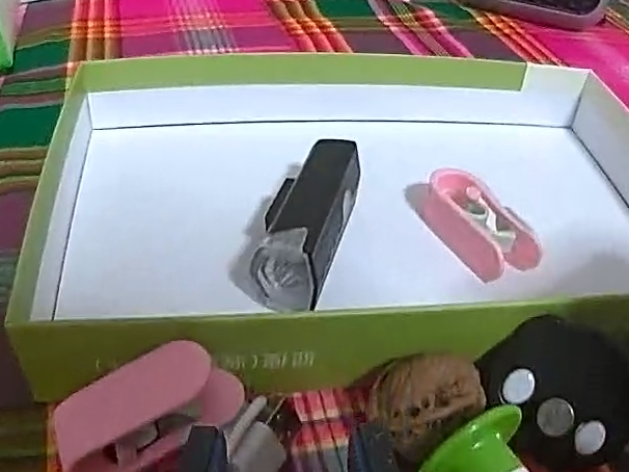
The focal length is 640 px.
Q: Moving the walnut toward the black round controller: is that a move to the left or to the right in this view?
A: right
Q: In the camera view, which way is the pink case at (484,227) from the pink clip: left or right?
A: right
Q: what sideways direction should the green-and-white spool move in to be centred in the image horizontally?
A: left
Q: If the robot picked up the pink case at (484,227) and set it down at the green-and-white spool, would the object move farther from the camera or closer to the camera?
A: closer
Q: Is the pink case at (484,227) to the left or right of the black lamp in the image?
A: right
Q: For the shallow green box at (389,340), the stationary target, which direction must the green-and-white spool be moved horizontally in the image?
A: left
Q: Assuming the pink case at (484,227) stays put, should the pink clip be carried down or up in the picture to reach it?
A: up
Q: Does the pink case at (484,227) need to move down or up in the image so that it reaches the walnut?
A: down
